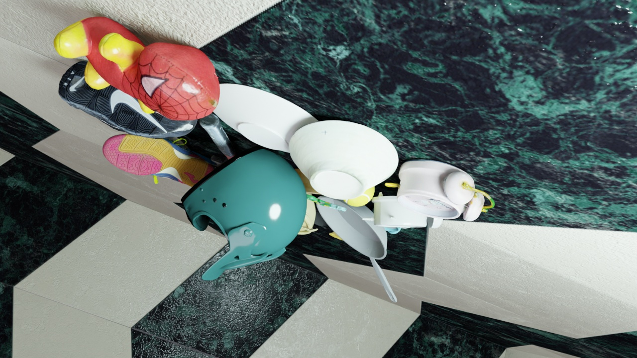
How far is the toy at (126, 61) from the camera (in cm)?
62.4
